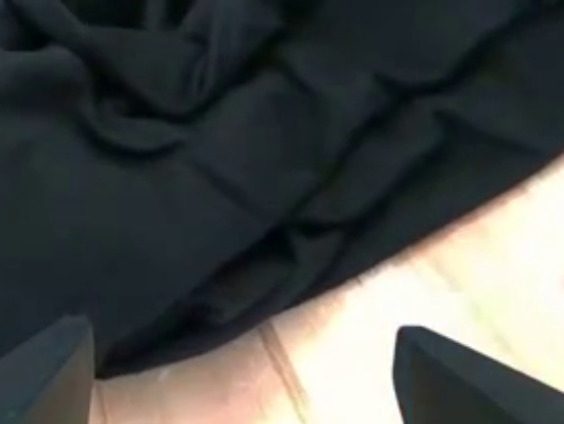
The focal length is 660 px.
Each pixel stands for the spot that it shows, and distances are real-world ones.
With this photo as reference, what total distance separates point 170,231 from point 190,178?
0.069 ft

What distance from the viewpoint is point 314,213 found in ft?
0.799

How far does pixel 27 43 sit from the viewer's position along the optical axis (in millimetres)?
215

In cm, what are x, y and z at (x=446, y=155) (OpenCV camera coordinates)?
(5.8, -2.0, 25.0)

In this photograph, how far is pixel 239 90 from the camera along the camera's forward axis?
254 mm

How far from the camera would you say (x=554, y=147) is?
0.805ft

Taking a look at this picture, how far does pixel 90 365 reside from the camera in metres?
0.097

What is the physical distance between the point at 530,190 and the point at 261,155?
0.095 m

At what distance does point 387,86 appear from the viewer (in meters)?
0.257

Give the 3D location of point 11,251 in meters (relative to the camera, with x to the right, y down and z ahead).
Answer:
(-0.081, 0.012, 0.188)

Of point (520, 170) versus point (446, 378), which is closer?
point (446, 378)

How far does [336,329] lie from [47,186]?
0.113m

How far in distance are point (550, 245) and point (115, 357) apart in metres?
0.150

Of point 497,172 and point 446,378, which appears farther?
point 497,172

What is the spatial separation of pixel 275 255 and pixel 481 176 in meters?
0.077

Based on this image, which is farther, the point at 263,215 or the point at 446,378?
the point at 263,215

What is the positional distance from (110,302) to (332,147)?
100mm

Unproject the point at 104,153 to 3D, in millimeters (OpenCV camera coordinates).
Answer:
(-58, -19, 210)

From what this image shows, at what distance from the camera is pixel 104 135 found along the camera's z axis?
21.0 centimetres

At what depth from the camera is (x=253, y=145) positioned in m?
0.237

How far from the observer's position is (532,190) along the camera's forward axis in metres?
0.246
